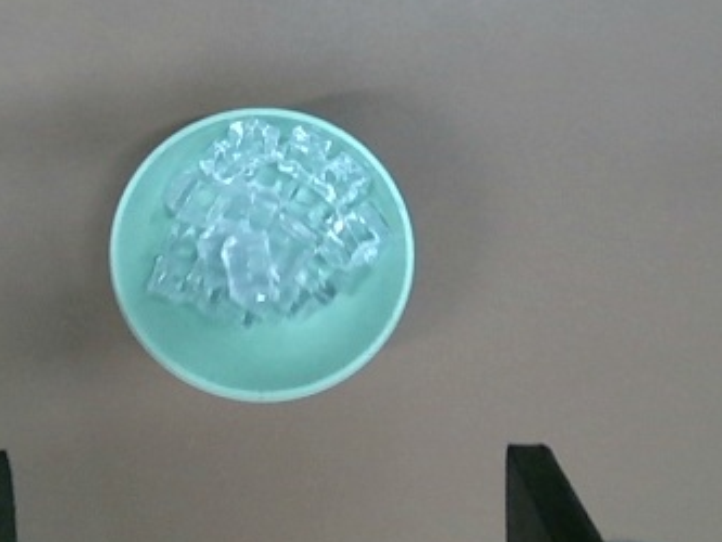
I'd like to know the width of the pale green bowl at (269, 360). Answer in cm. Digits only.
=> 13.3
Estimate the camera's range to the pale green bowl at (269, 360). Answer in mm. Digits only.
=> 395
